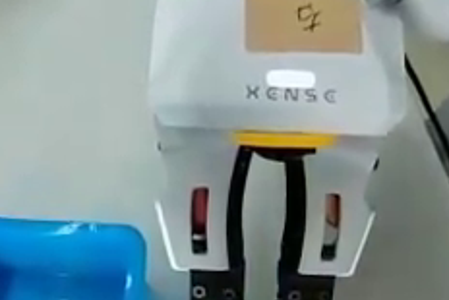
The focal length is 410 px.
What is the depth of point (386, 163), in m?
0.296
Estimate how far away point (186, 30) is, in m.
0.093
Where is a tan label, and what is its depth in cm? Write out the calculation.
Position in the image: (287, 18)
Opposite edges: (246, 18), (360, 21)
Size in the image = sqrt((360 - 246)^2 + (21 - 18)^2) = 114 px
True size: about 2.5 cm
Distance from the camera = focal length * true size / size in the image = 410 * 2.5 / 114 = 9.0 cm
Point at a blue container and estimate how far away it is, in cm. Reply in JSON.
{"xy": [8, 283], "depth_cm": 19.9}
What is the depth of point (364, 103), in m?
0.088
